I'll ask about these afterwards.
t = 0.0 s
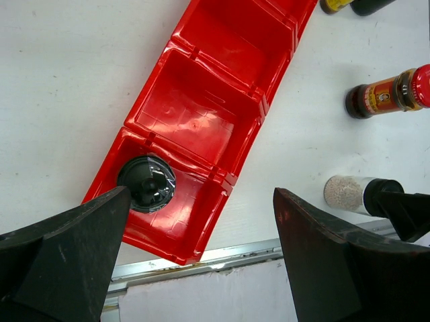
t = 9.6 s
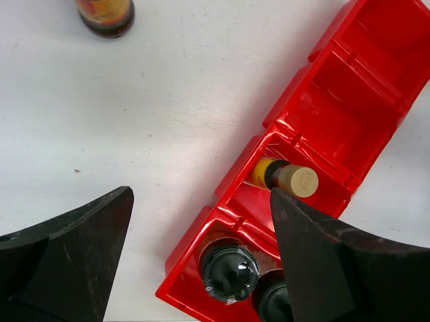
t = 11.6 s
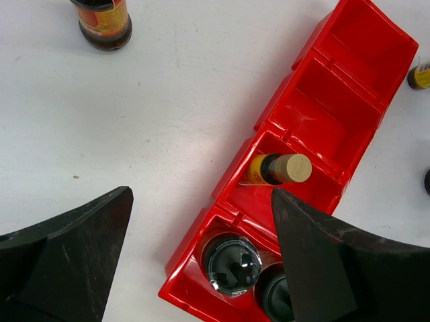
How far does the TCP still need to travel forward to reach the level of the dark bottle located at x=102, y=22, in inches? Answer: 8.9 in.
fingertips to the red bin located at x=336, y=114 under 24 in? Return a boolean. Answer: True
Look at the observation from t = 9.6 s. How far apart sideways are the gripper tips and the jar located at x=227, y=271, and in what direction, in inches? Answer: Right by 0.9 in.
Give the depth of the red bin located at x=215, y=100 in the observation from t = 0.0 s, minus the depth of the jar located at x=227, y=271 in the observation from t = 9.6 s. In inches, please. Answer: 5.4 in.
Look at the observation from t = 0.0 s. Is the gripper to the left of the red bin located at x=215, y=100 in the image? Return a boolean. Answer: True
